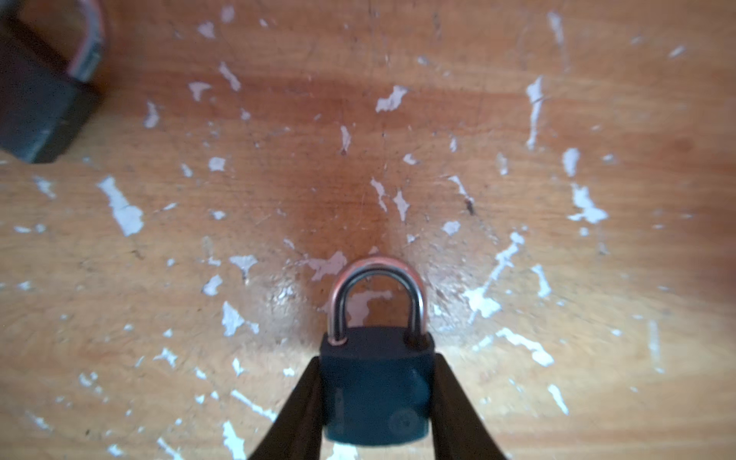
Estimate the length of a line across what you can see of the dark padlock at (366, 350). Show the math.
Physical span ≈ 3.6 cm
Edge pixels: (320, 350), (434, 350)
Span in the image = 434 − 320 = 114 px
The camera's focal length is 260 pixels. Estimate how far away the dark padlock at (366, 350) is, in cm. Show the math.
Depth = focal length × physical span ÷ span in the image = 260 × 3.6 ÷ 114 = 8.2 cm
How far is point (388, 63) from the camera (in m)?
0.088
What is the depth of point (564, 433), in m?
0.131
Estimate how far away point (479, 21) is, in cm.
8.7
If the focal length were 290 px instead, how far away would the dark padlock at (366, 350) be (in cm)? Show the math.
Depth = focal length × physical span ÷ span in the image = 290 × 3.6 ÷ 114 = 9.2 cm
